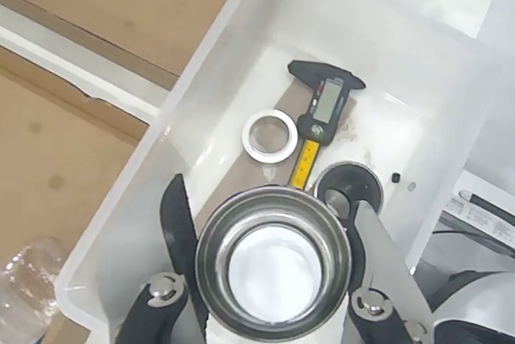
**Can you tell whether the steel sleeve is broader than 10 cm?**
nope

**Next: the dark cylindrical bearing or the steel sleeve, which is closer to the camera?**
the steel sleeve

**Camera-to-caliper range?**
around 33.8 cm

